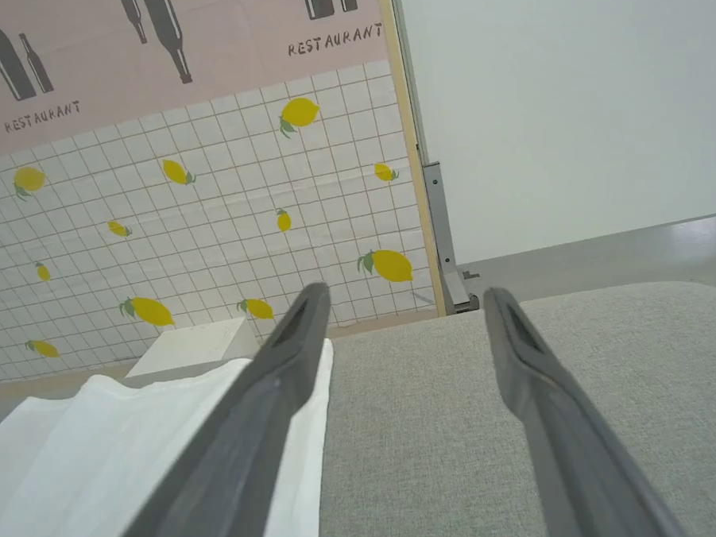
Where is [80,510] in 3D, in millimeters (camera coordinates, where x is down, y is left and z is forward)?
(168, 192, 282)

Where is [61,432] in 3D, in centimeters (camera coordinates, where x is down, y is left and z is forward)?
(14.2, 25.6, 35.6)

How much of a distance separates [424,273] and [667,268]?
65.4 cm

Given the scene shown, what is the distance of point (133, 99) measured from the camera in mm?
772

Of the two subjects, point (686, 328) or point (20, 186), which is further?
point (20, 186)

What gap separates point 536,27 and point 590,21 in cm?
11.7

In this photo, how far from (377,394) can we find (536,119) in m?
0.834

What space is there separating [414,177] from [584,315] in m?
0.507

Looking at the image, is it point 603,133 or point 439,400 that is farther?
point 603,133

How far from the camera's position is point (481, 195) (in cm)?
98.1

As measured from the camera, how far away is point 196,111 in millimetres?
774

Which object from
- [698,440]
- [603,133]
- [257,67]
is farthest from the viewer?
[603,133]

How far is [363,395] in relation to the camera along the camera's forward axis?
1.042 feet

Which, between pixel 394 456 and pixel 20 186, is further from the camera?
pixel 20 186

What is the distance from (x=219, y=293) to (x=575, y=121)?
36.93 inches

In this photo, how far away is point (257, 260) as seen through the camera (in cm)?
91.0

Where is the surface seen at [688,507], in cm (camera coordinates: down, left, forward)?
(12.5, -17.1, 18.5)

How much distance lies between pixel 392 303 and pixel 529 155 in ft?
1.626

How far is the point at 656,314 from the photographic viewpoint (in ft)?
1.067

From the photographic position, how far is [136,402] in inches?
15.36

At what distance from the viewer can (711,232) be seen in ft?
3.308

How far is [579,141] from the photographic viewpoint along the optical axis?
35.31 inches

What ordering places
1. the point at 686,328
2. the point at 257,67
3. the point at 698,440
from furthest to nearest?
the point at 257,67
the point at 686,328
the point at 698,440
